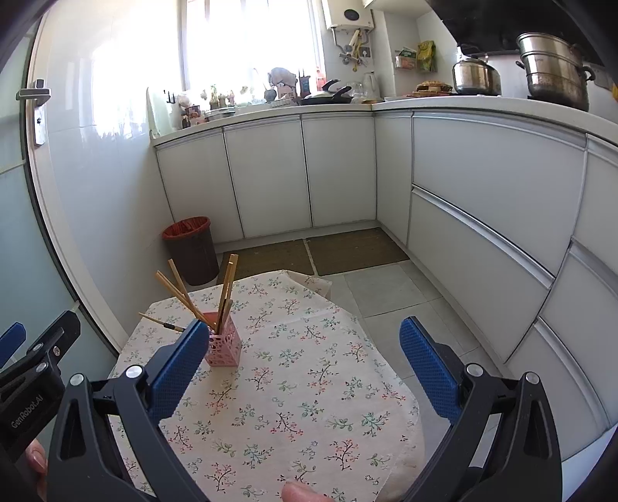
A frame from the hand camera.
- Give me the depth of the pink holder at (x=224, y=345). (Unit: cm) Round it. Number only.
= 41
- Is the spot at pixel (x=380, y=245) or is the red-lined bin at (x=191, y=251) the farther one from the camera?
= spot at pixel (x=380, y=245)
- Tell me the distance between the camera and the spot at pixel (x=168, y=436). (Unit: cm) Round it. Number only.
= 29
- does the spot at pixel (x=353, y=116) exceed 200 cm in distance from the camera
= No
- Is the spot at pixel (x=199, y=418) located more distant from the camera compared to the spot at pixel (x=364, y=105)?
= No
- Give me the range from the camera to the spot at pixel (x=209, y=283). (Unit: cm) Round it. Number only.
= 117
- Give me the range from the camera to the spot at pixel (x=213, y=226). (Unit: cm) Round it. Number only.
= 130
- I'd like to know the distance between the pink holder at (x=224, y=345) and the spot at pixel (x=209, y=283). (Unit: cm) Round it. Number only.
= 83
